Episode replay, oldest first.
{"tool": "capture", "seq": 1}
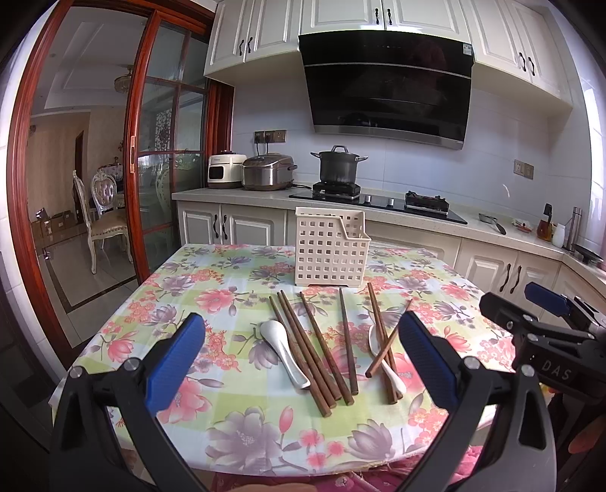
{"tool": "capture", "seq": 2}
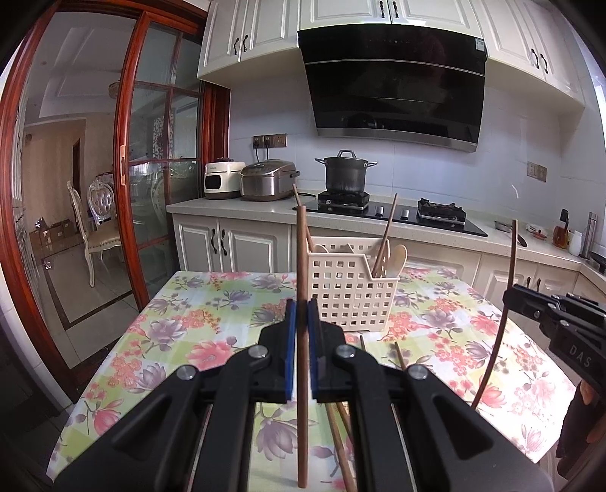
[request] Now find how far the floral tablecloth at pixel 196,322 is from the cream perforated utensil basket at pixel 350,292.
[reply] About 28.3 centimetres, straight-line.
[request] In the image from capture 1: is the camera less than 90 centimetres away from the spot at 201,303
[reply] yes
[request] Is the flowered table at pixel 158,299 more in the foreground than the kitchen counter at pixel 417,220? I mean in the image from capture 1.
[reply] yes
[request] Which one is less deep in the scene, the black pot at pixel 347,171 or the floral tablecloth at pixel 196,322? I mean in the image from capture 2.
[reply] The floral tablecloth is the nearer one.
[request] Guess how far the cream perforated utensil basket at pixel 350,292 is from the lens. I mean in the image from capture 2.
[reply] About 34.8 centimetres.
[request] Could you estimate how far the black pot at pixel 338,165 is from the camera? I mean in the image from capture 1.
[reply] Its depth is about 107.1 centimetres.
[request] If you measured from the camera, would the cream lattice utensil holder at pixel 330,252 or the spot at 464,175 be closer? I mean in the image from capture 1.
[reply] The cream lattice utensil holder at pixel 330,252, by the look of it.
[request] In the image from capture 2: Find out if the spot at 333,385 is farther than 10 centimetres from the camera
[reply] no
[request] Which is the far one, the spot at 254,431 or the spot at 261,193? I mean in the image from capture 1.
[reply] The spot at 261,193.
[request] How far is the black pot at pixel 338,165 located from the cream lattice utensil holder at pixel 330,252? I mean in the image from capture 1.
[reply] Estimated: 75.4 centimetres.
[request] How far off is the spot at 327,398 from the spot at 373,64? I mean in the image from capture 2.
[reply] Straight line: 122.5 centimetres.
